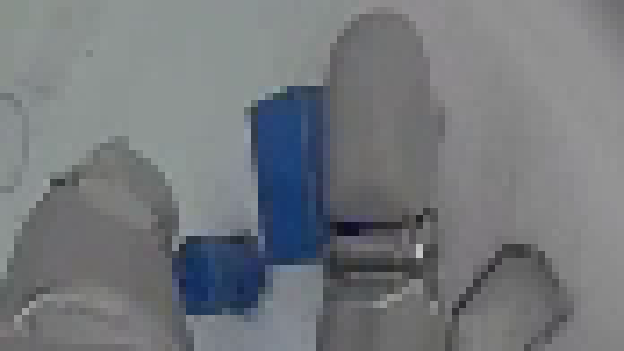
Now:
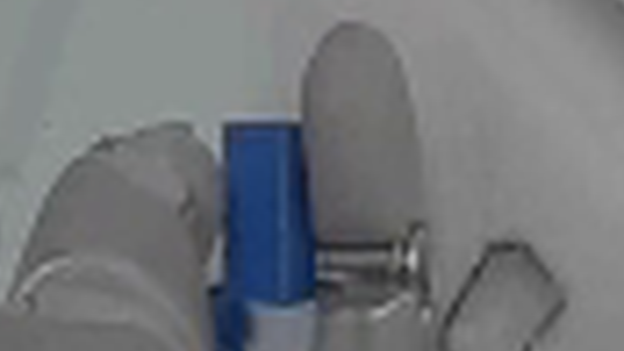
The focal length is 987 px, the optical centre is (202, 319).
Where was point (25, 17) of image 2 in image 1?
out of view
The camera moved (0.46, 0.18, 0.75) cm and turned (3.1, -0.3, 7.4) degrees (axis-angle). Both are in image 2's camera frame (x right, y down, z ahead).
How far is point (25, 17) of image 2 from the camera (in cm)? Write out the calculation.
Same point in image 1: out of view, so can't triangulate
Depth ≈ 22.8 cm
